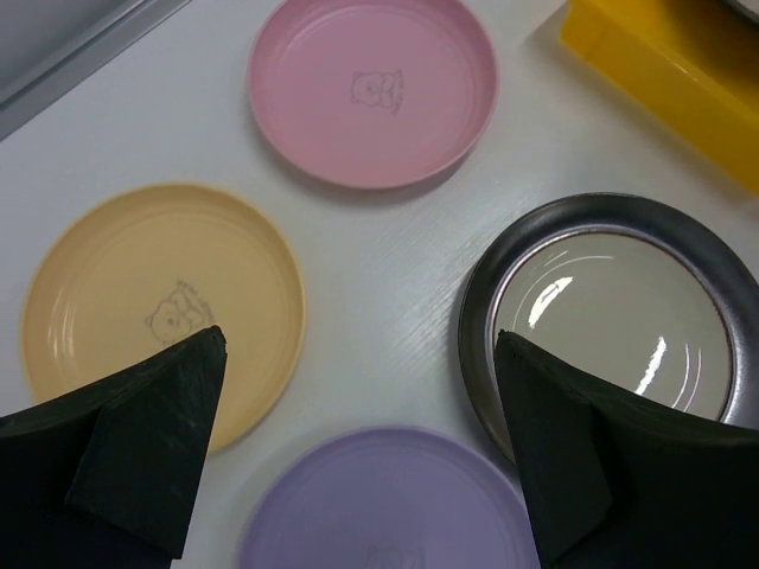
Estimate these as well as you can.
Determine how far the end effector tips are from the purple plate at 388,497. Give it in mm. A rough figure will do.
207
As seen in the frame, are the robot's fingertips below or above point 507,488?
above
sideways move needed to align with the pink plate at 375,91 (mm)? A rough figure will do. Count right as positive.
+2
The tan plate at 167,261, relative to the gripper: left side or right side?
left
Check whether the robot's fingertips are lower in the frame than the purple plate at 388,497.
no
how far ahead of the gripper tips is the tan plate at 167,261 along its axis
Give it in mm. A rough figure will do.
158
